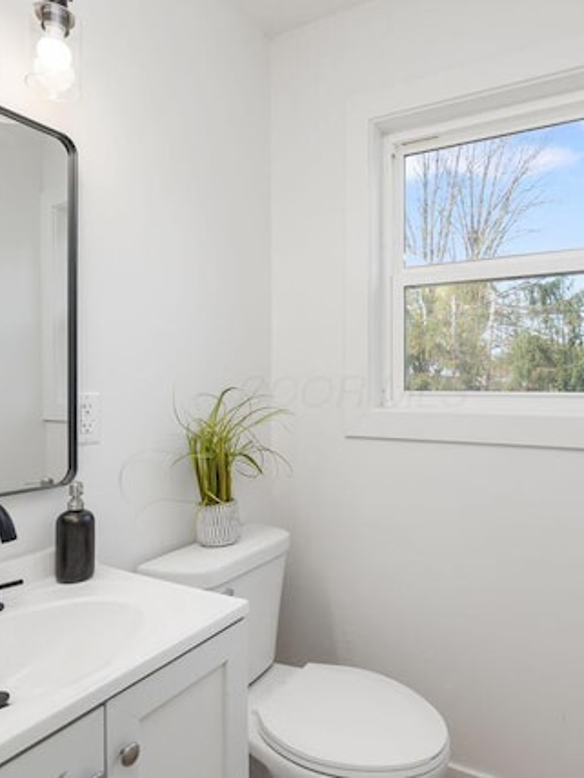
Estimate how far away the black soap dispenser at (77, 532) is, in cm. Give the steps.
Edges: (75, 480), (75, 584)
True span: about 22.3 cm
Apparent span = 584 - 480 = 104 px
Focal length: about 540 px
Distance from the camera = focal length * true span / apparent span = 540 * 22.3 / 104 = 115.8 cm
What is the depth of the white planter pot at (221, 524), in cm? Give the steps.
Edges: (218, 502), (218, 547)
True span: about 12.4 cm
Apparent span = 547 - 502 = 45 px
Distance from the camera = focal length * true span / apparent span = 540 * 12.4 / 45 = 148.8 cm
